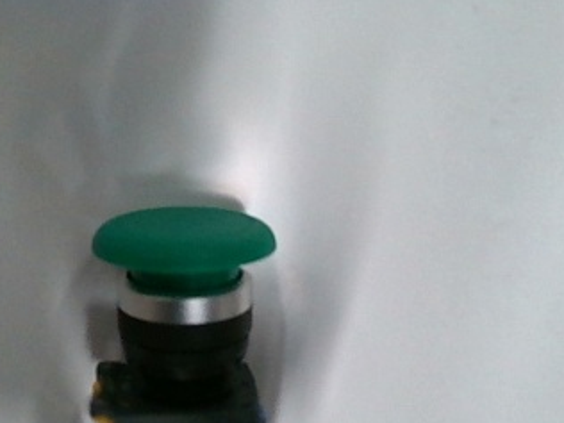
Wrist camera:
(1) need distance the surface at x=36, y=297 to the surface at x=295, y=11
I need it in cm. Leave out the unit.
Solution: 9.2
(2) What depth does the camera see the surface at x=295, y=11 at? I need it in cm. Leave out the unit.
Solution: 16.7
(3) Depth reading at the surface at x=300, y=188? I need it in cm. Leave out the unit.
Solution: 17.4
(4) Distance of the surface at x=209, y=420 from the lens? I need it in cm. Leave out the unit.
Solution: 14.0
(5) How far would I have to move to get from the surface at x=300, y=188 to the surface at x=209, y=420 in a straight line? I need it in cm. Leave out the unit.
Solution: 6.2
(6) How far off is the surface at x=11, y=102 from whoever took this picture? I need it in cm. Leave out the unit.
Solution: 15.5
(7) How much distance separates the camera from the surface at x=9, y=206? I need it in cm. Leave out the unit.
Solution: 15.8
